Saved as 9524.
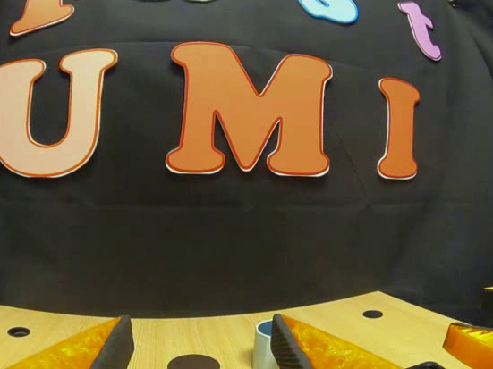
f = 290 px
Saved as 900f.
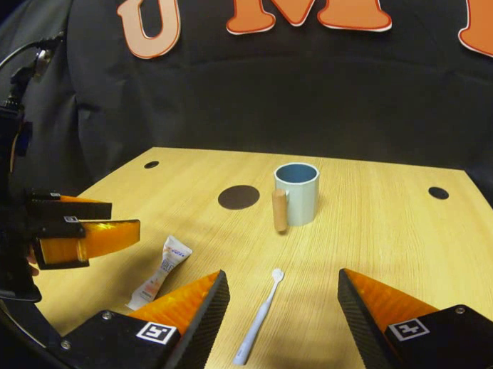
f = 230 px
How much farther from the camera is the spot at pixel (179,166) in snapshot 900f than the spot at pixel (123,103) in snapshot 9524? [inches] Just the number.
6.7
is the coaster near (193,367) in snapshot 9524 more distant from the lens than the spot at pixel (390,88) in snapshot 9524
No.
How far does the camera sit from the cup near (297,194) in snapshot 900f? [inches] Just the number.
13.0
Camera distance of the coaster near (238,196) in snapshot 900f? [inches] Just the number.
18.1
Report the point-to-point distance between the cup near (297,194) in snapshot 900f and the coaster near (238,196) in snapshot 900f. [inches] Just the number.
6.3
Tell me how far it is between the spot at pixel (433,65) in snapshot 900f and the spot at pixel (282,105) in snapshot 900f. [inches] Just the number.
14.9
